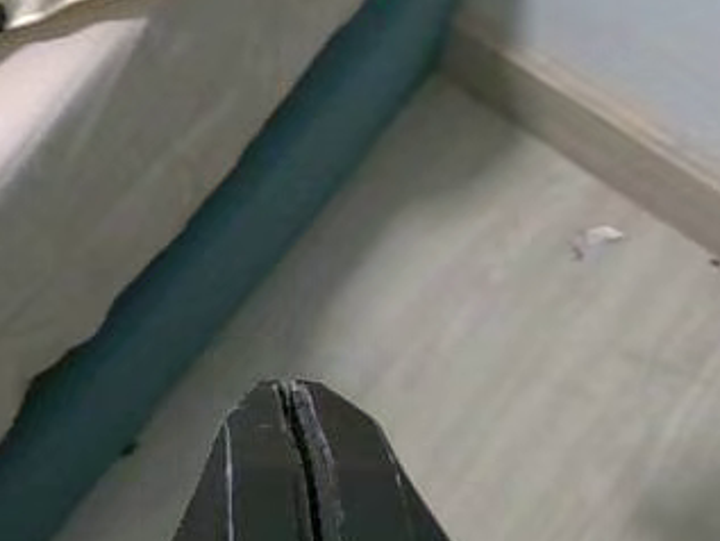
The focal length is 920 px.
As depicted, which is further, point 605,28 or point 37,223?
point 605,28

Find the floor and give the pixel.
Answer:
(621, 439)

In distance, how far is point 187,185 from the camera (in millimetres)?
468

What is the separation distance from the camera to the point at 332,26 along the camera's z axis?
524 mm

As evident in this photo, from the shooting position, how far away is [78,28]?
1.156ft

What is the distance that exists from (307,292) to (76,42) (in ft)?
1.398

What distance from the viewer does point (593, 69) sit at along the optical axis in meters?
0.728

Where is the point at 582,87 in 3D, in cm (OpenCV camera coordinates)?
(16.8, -13.9, 74.9)

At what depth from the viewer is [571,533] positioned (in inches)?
27.84

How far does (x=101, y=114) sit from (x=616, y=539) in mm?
520

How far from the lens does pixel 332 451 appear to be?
0.088 m

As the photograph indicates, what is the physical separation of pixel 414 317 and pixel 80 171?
0.424m

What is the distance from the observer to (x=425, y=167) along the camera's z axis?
0.805m

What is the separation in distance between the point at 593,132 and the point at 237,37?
1.402ft

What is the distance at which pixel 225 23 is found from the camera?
0.403 m

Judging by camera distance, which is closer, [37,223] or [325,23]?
[37,223]

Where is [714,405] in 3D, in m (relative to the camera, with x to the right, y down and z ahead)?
(0.266, 0.104, 0.751)

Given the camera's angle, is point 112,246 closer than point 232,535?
No
